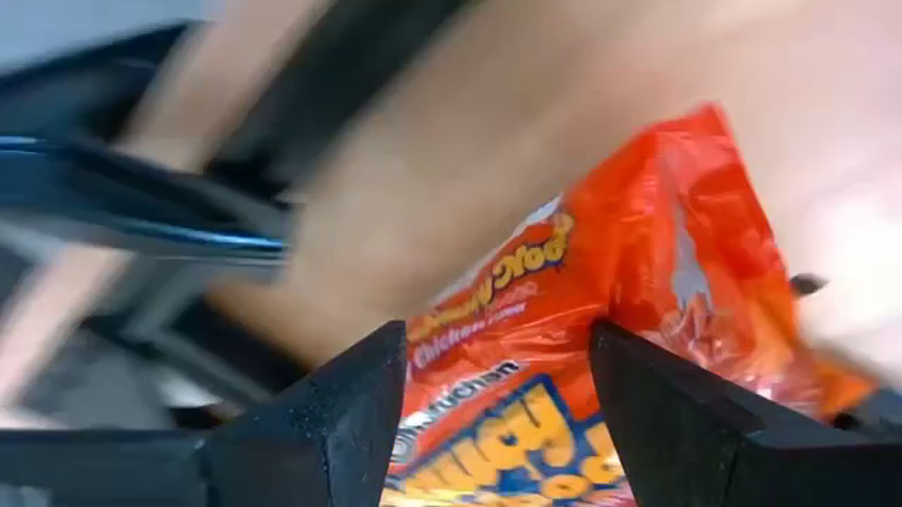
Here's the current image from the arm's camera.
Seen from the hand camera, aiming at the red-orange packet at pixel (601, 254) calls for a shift up.
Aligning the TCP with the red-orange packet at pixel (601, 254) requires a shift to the right.
